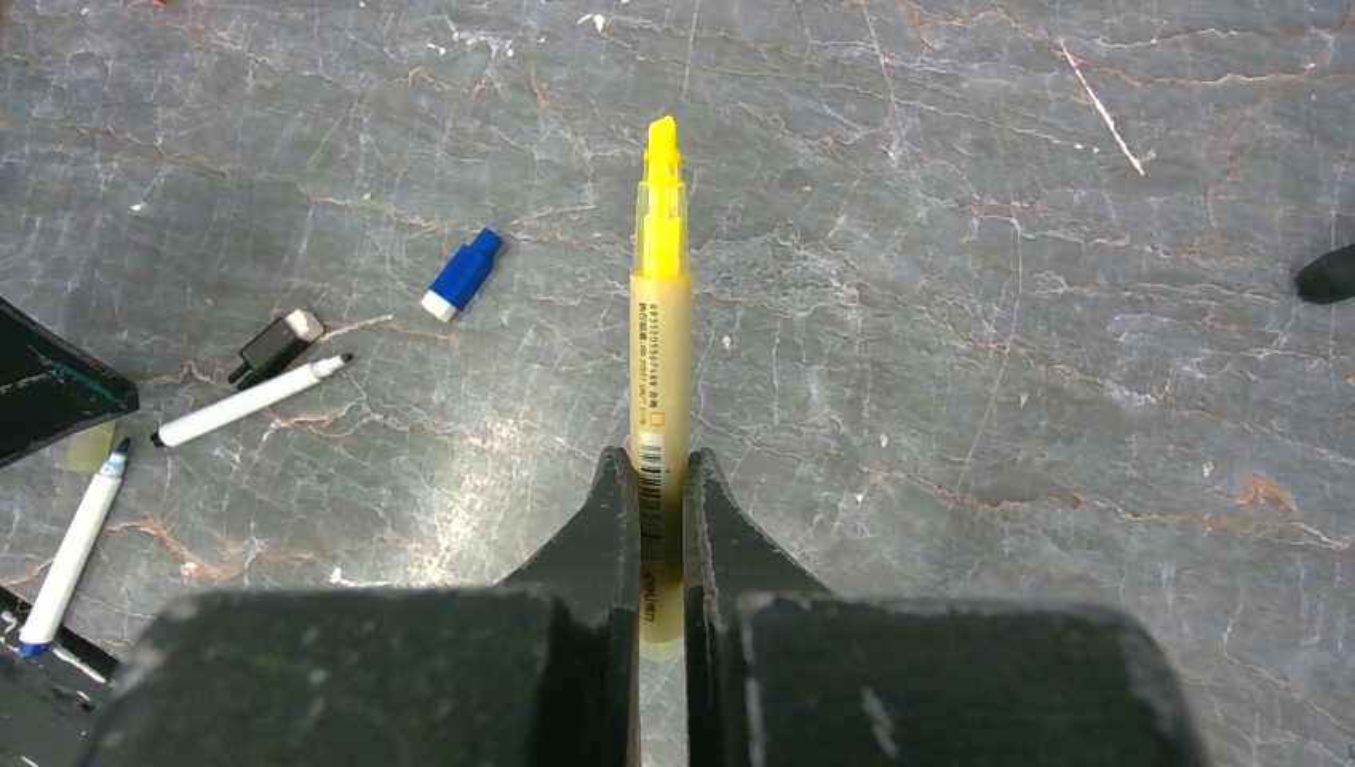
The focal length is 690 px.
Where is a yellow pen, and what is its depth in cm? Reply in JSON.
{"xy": [660, 278], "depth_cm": 11.4}
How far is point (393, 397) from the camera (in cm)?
28.2
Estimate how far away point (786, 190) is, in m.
0.289
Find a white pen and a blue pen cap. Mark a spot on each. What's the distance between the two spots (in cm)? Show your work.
White pen: pixel (298, 379), depth ≈ 27.8 cm
Blue pen cap: pixel (464, 275), depth ≈ 27.8 cm
Difference in the image plane ≈ 7.9 cm
Depth difference = 27.8 − 27.8 = 0.0 cm
Total distance = √(difference in the image plane² + depth difference²) = √(7.9² + 0.0²) = 7.9 cm
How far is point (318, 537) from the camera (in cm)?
27.4
